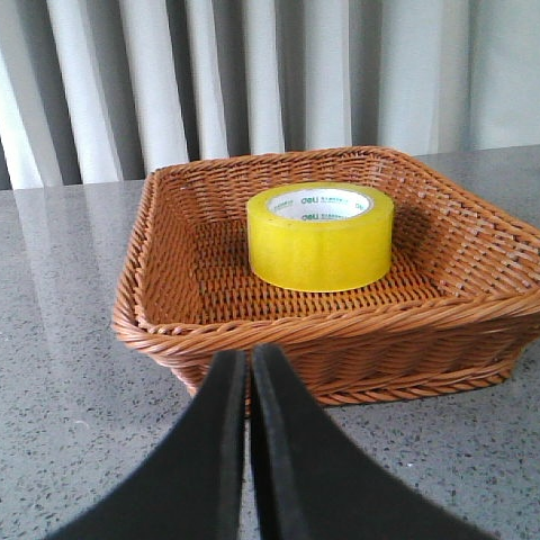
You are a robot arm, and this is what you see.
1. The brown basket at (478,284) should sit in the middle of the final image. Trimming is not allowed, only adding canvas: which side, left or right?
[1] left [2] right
[2] right
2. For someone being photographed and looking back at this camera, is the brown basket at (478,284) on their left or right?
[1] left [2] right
[1] left
